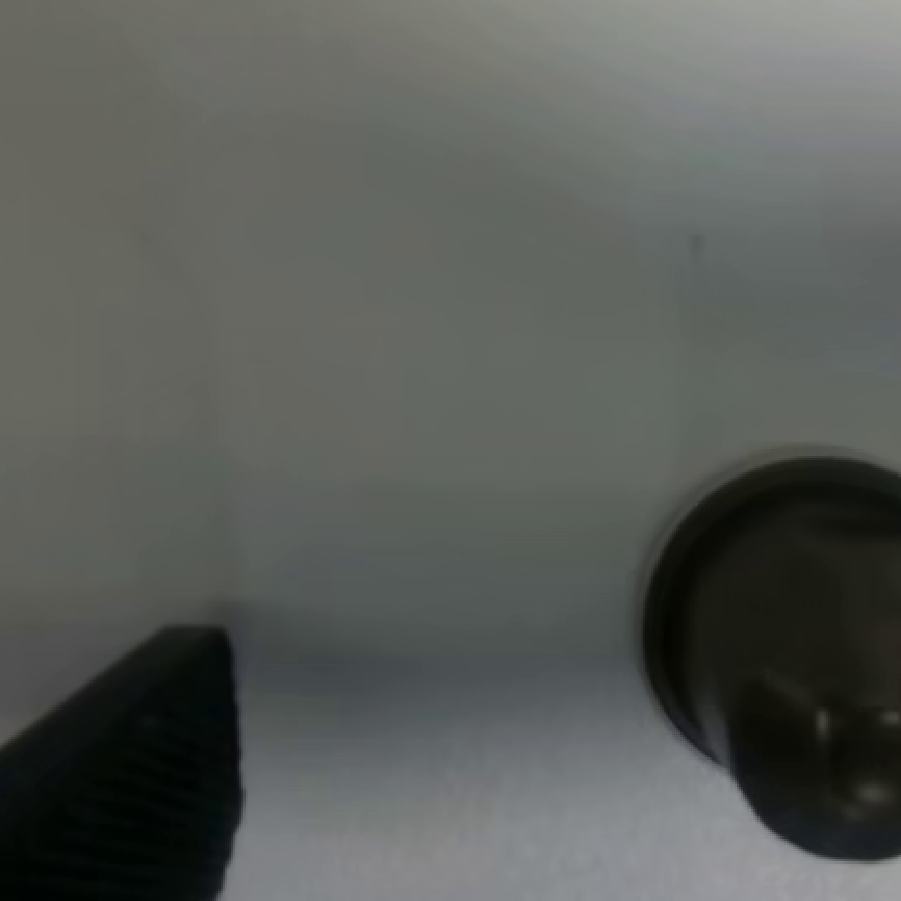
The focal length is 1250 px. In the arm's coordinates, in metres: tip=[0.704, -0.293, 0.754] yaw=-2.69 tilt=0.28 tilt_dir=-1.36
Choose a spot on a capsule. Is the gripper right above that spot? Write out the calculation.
Capsule: at (827, 660)
Where the gripper would land: (668, 707)
Gap right in the picture: about 0.010 m
Gap up in the picture: about 0.013 m
Picture right, in the arm's axes = (cos(yaw), sin(yaw)) = (cos(-2.69), sin(-2.69)) = (-0.900, -0.436)
Picture up, in the arm's axes = (-sin(yaw), cos(yaw)) = (0.436, -0.900)
Move = gap right * picture right + gap up * picture up = 0.010 * (-0.900, -0.436) + 0.013 * (0.436, -0.900) = (-0.003, -0.016) m
New position = tip + move = (0.704, -0.293) + (-0.003, -0.016) = (0.701, -0.309) m
Length of the move = sqrt((-0.003)^2 + (-0.016)^2) = 0.016 m
Lined up (within 0.02 m)? 0.016 < 0.02, so yes
